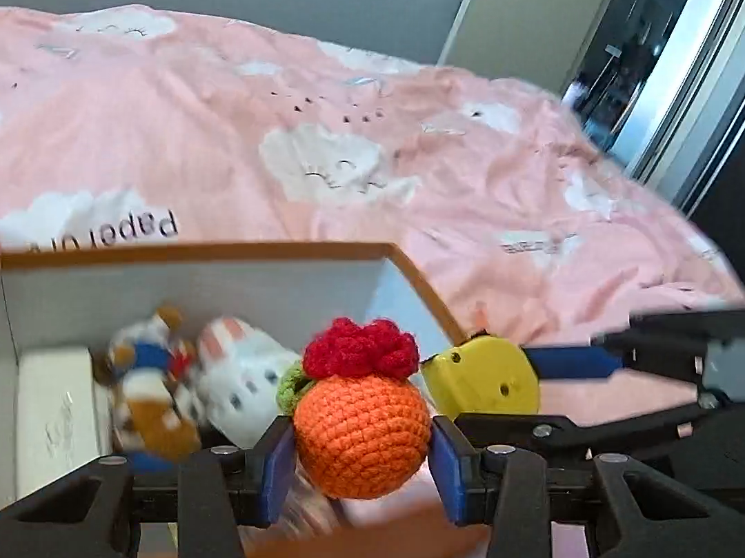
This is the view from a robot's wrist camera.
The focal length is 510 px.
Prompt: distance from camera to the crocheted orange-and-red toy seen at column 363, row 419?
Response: about 12.0 centimeters

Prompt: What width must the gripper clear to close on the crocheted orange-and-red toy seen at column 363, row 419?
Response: about 3.4 centimeters

